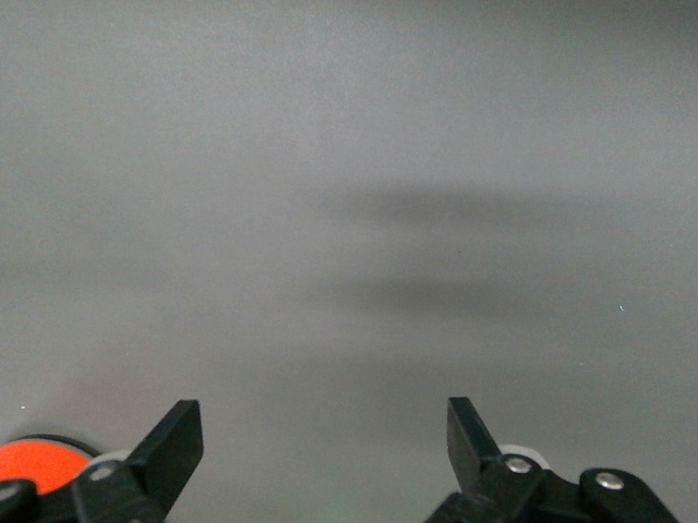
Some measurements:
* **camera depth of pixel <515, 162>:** 41 centimeters
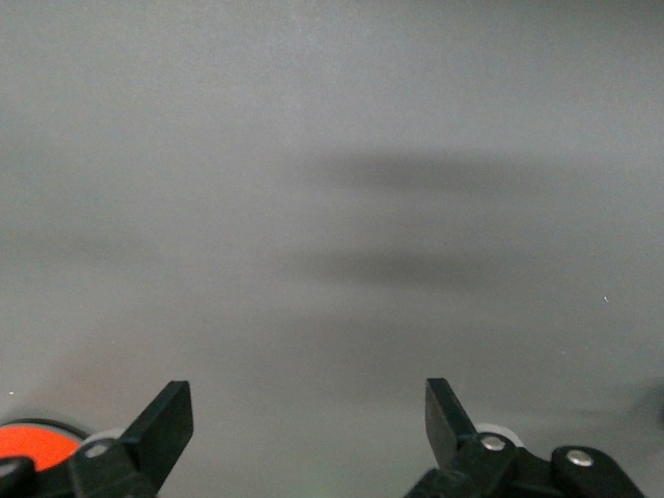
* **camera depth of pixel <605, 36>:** 34 centimeters
